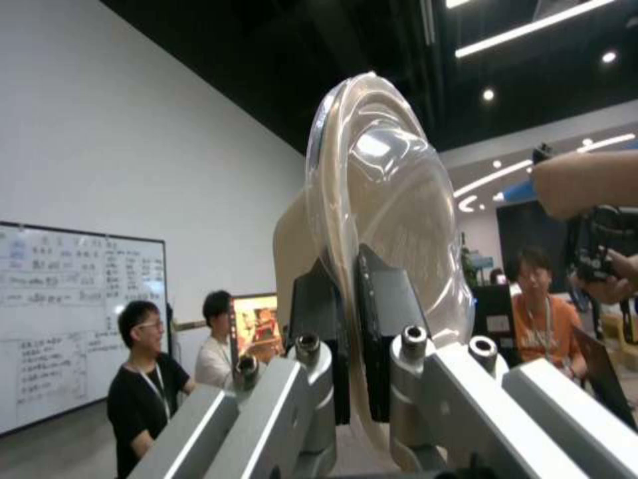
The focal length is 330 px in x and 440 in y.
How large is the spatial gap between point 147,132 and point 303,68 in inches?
102.30

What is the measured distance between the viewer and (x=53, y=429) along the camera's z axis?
2.013 meters

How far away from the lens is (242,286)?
11.884 feet

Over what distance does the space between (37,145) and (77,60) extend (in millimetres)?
623

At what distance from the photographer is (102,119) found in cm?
247.1

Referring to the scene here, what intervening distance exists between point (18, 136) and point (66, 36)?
2.375 ft

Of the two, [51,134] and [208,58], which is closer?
[51,134]

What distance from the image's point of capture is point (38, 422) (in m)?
1.808

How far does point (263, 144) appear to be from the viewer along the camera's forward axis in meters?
4.495

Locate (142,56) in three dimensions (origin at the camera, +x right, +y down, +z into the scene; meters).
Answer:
(-1.578, -1.255, 2.892)

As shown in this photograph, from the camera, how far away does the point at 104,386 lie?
214.0cm

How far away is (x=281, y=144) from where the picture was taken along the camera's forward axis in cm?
493.1

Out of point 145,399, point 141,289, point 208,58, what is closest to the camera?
point 145,399

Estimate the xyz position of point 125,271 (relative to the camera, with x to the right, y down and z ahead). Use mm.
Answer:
(-1420, 163, 2382)

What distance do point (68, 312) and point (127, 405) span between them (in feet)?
2.332

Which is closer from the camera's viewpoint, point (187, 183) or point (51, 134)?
point (51, 134)

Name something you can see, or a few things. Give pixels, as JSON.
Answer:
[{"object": "bowl", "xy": [392, 219]}]

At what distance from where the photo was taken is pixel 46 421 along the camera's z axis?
1848 mm
